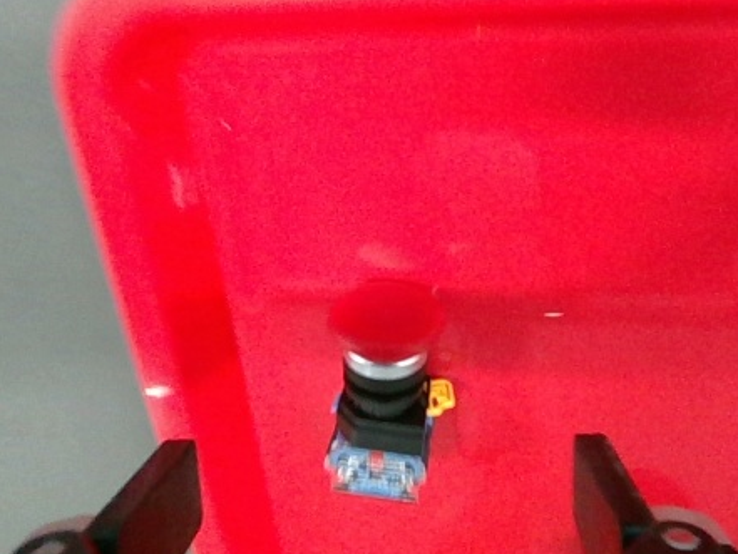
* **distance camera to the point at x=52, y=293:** 270mm.
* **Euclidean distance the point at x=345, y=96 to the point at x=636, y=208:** 102mm.
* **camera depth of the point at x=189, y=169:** 227mm.
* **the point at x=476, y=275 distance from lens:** 230mm.
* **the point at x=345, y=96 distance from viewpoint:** 207mm.
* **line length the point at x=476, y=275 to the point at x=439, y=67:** 74mm.
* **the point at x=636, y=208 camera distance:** 206mm.
